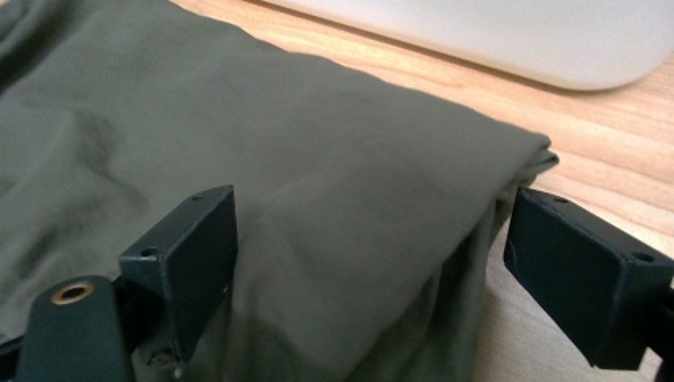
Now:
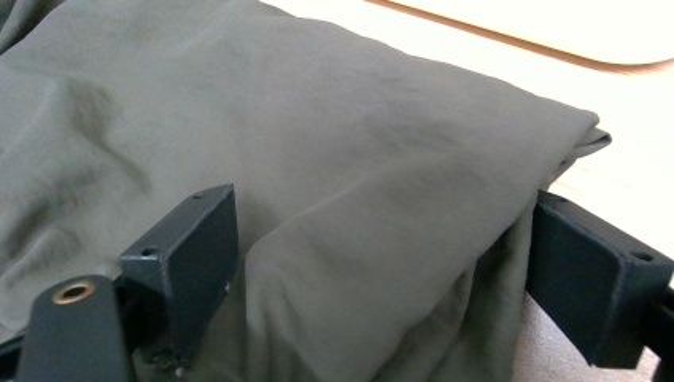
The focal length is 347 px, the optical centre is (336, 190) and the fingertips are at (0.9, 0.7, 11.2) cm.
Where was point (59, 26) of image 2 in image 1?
[66, 61]
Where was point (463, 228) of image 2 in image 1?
[428, 236]
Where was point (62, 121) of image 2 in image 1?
[69, 152]
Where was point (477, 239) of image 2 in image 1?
[440, 247]
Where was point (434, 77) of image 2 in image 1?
[408, 100]
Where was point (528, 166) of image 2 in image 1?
[484, 182]
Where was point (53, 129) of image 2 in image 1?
[60, 160]
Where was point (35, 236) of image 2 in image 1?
[44, 259]
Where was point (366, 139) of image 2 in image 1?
[348, 153]
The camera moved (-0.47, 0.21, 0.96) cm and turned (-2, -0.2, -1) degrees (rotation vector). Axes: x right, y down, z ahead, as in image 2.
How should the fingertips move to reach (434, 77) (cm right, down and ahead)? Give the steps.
Same point in image 1: (408, 100)
Lens distortion: small
Corrected for the turn = (408, 100) rotated by (2, 0.2, 1) degrees = (412, 88)
Parallax in x = 412 - 434 = -22 px
Pixels from centre = 412 - 336 = 76 px
Depth = (focal length * move right - pixels from centre * move ahead) / parallax = (347 * (-0.47) - 76 * 0.96) / (-22) = (-163.09 - 72.96) / (-22) = -236.05 / (-22) = 10.7 cm
Right of the camera = (x - centre x) * depth / focal length = (434 - 336) * 10.7 / 347 = 3.0 cm
Down from the camera = (y - centre y) * depth / focal length = (77 - 190) * 10.7 / 347 = -3.5 cm
Offset = (right, down, depth) - fingertips = (3.0, -3.5, 10.7) - (0.9, 0.7, 11.2) = (2.1, -4.2, -0.5) cm
Is that point where the fingertips would close? no
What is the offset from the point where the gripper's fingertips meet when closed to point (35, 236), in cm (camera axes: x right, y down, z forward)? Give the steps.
Same point in image 1: (44, 259)
Lens distortion: small
Corrected for the turn = (44, 259) rotated by (2, 0.2, 1) degrees = (47, 241)
Parallax in x = 47 - 35 = 12 px
Pixels from centre = 47 - 336 = -289 px
Depth = (focal length * move right - pixels from centre * move ahead) / parallax = (347 * (-0.47) - (-289) * 0.96) / 12 = (-163.09 - (-277.44)) / 12 = 114.35 / 12 = 9.5 cm
Right of the camera = (x - centre x) * depth / focal length = (35 - 336) * 9.5 / 347 = -8.2 cm
Down from the camera = (y - centre y) * depth / focal length = (236 - 190) * 9.5 / 347 = 1.3 cm
Offset = (right, down, depth) - fingertips = (-8.2, 1.3, 9.5) - (0.9, 0.7, 11.2) = (-9.1, 0.6, -1.7) cm
Is that point where the fingertips would close? no
